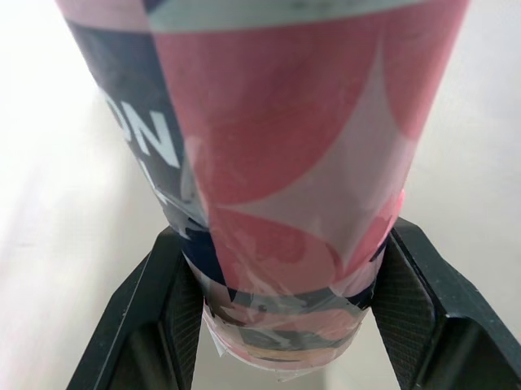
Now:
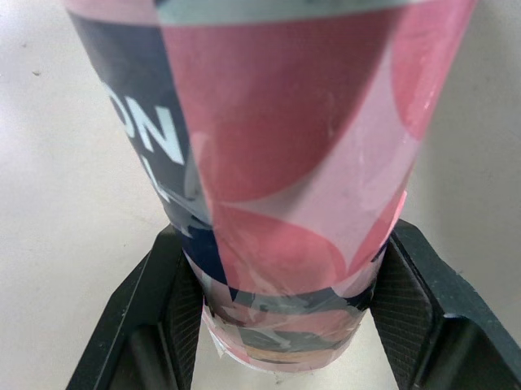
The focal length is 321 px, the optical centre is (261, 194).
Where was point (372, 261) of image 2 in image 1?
on the gripper
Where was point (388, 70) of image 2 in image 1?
moved
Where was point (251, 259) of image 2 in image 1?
moved
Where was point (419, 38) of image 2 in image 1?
moved
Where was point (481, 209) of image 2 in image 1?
out of view
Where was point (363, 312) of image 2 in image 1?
on the gripper
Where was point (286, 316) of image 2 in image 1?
moved
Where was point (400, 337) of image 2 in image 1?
on the gripper
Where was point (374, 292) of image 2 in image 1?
on the gripper
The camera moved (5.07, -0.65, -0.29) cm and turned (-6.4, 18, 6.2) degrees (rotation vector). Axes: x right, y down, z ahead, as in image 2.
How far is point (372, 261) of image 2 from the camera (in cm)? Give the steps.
In image 1: it moves with the camera, so can't triangulate
Estimated depth: about 6.5 cm
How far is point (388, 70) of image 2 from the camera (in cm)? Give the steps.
In image 1: it moved, so can't triangulate
Estimated depth: about 4.9 cm
